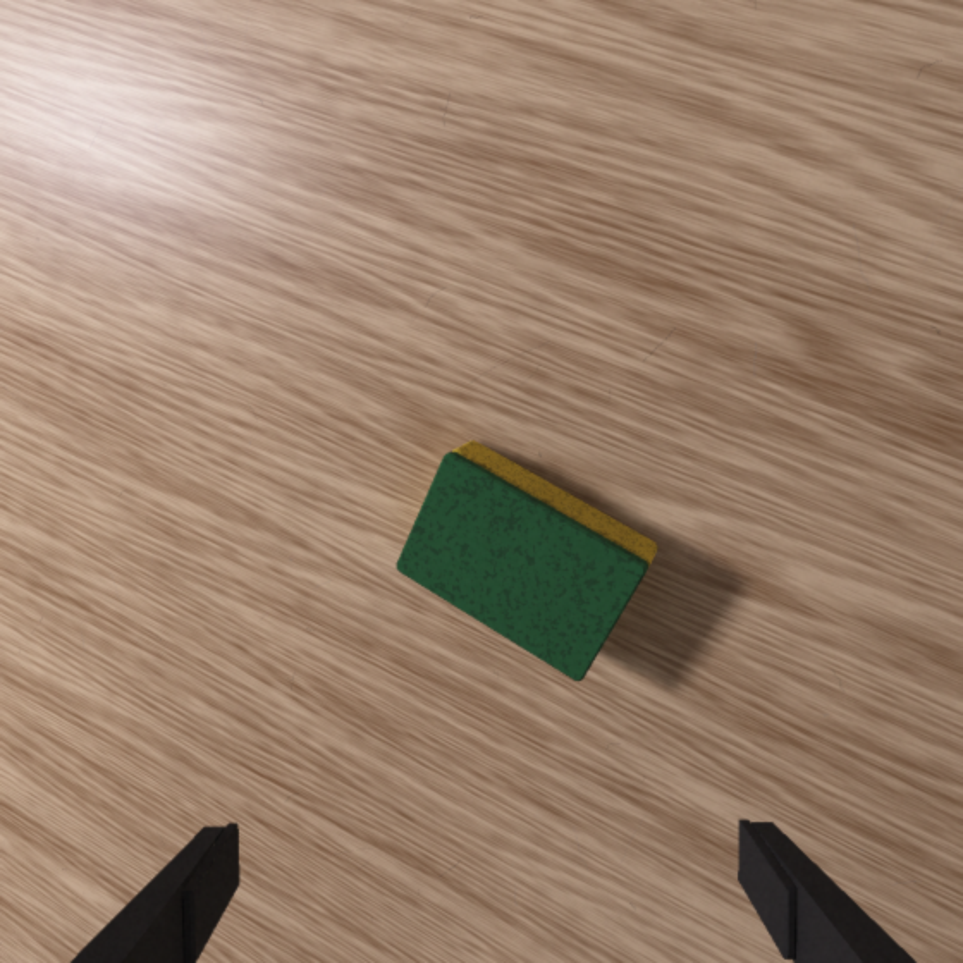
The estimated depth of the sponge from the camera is 31.0 cm.
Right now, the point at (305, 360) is 28.1 cm from the gripper tips.
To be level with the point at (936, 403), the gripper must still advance 16.6 cm.
